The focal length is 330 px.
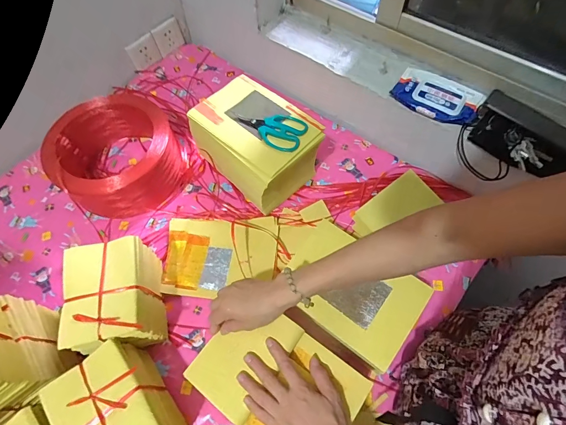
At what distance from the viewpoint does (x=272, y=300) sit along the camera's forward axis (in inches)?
17.65

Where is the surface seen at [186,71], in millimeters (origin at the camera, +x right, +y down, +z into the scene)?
(-277, -404, 951)

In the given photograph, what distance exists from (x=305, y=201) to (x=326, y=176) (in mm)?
83

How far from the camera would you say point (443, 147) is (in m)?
0.696

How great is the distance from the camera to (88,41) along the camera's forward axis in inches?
38.46

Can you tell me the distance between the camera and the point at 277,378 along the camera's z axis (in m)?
0.473

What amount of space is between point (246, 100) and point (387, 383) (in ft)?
1.938

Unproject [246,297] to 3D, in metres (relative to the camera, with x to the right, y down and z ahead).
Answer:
(-0.051, 0.119, 0.465)

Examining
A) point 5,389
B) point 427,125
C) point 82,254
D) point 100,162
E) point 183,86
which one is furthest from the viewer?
point 183,86

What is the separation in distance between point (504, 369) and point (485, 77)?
56.0 cm

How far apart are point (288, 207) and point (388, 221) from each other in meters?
0.213

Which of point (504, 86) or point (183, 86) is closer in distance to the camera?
point (504, 86)

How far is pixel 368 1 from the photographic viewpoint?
83.5cm

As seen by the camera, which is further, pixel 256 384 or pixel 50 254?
pixel 50 254

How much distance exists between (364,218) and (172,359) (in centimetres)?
45.5

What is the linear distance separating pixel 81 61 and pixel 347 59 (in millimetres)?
818

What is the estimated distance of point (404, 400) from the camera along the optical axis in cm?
46.1

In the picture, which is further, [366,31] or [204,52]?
[204,52]

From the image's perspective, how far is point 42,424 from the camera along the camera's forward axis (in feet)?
1.506

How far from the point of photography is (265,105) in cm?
67.9

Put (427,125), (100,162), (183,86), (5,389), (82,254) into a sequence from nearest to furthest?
(5,389) < (82,254) < (427,125) < (100,162) < (183,86)

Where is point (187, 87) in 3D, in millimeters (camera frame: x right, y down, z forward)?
(-268, -348, 925)

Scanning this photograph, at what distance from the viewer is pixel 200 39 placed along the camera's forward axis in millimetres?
1029
